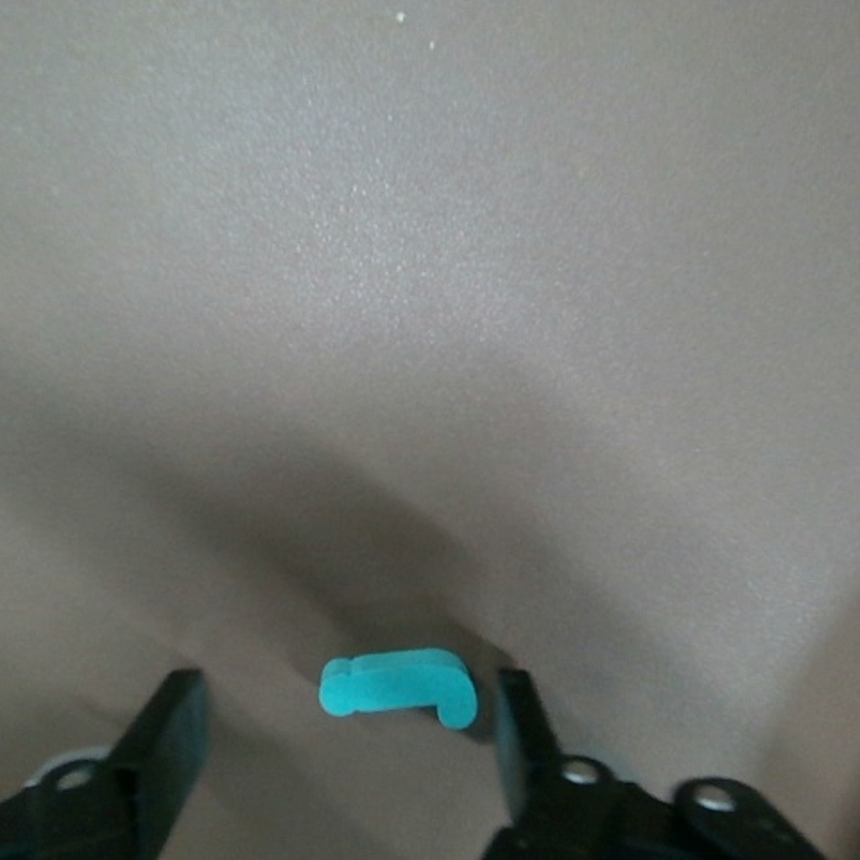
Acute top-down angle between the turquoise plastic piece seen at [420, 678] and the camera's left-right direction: 9°
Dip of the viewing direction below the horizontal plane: 82°
